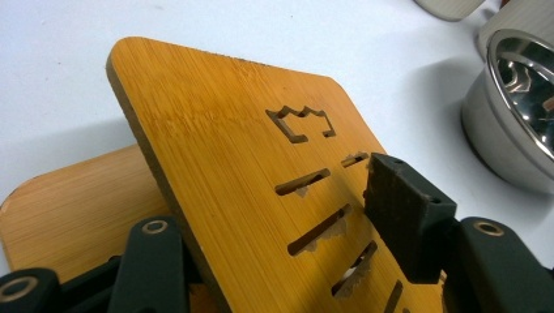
**Can the camera see the top bamboo coaster right now? True or false?**
True.

**Is it the case that point (397, 18) lies farther from the camera than point (118, 129)? True or false?**
True.

